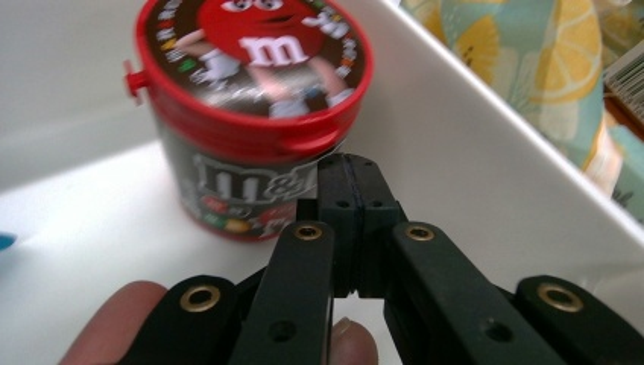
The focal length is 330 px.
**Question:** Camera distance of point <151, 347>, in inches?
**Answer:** around 2.0 inches

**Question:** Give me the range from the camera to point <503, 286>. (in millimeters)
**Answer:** around 110 millimeters

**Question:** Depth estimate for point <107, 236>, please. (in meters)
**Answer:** around 0.126 meters

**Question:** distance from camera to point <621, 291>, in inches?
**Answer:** around 3.0 inches

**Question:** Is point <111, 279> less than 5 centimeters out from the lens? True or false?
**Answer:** false

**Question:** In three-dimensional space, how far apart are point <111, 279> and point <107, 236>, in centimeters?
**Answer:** around 1.7 centimeters

